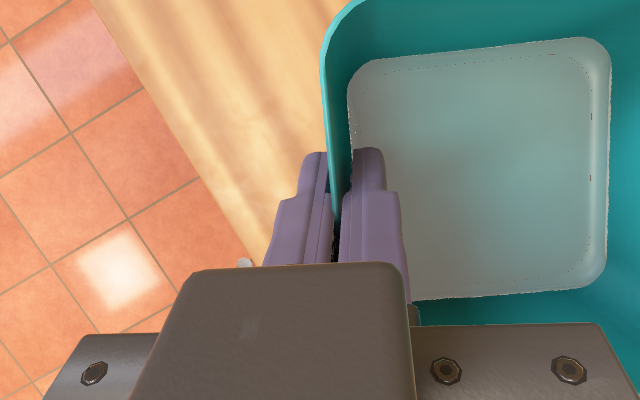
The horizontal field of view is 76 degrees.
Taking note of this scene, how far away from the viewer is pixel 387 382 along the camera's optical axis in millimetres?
41

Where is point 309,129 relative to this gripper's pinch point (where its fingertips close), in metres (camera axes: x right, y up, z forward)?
(-0.019, 0.054, 0.201)

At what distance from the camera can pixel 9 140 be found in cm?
123.0

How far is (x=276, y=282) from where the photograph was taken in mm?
55

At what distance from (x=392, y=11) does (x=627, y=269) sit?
5.83 inches

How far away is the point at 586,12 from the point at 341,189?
0.345ft

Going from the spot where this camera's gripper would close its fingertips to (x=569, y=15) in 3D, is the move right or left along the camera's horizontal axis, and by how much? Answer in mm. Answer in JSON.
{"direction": "right", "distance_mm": 77}

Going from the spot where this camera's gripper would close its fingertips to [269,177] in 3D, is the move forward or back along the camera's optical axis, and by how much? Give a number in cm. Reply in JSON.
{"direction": "forward", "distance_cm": 20.9}

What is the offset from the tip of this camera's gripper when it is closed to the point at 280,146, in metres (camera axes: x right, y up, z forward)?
(-0.045, 0.040, 0.204)

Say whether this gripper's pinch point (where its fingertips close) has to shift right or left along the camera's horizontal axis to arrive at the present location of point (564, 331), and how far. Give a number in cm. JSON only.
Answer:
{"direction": "right", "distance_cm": 3.0}

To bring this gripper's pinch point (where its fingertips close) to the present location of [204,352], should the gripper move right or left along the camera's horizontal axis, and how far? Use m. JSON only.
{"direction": "left", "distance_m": 0.023}

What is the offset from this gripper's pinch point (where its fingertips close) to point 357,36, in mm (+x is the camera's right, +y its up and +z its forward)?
(2, 47, -22)

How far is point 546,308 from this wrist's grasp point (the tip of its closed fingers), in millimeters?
106

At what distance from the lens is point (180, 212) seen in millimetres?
1259

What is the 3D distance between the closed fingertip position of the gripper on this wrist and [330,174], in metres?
0.04

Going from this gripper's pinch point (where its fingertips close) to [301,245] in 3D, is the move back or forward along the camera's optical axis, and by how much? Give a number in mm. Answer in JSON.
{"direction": "back", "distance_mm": 49}

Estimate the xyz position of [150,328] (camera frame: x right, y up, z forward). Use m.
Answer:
(-0.547, -0.415, 1.329)

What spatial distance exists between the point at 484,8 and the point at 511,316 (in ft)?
0.40

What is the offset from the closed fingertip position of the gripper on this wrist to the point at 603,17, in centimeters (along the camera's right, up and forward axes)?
(9.3, 5.9, -0.8)

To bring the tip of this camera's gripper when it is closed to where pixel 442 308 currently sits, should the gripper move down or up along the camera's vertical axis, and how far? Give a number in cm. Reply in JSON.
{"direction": "down", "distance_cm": 5.6}
